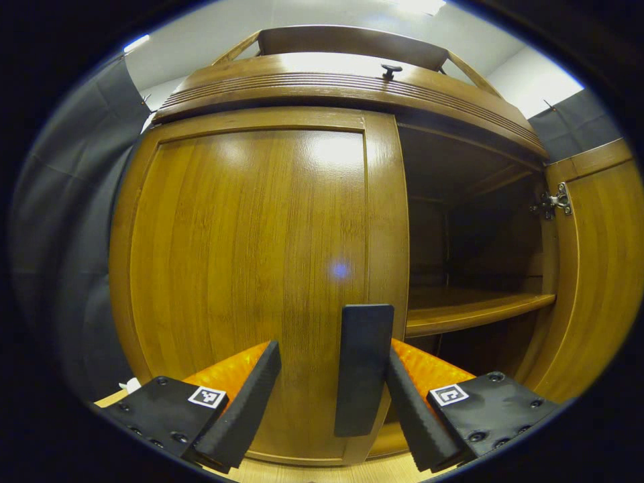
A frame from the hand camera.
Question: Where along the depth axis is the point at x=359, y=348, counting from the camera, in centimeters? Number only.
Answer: 11

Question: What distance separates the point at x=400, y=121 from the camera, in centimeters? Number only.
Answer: 18

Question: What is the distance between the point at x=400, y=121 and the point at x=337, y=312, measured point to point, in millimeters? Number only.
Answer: 212

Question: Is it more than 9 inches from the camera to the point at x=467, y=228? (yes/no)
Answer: Yes

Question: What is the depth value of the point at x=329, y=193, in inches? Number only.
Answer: 6

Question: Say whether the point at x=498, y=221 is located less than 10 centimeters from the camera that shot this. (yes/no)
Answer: No

